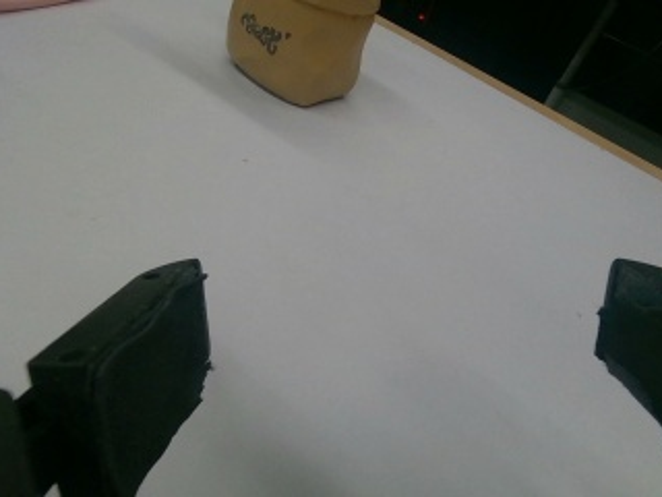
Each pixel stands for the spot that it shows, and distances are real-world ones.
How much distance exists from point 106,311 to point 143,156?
150 mm

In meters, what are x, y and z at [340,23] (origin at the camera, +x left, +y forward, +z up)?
(-0.005, 0.244, 0.122)

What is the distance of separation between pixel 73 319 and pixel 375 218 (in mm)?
129

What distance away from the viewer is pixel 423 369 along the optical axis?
16.0 centimetres

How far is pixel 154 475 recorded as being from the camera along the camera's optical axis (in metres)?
0.12

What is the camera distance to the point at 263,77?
0.27 meters

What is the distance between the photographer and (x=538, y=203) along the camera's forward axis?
0.882ft

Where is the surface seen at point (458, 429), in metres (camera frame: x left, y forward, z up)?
(-0.042, 0.146, -0.060)

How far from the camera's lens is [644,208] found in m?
0.30

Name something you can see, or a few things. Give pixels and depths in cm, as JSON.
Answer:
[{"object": "cup", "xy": [301, 48], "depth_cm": 25.0}]

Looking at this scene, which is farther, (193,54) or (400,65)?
(400,65)

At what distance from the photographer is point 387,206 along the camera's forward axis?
0.23m

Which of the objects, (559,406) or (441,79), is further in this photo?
(441,79)

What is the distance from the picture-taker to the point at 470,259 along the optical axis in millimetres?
212

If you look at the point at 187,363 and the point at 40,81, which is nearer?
the point at 187,363

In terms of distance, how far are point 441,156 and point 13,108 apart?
0.22 m

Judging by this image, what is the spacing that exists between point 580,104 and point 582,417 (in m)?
1.62

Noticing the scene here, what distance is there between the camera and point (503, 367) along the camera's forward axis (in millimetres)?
170
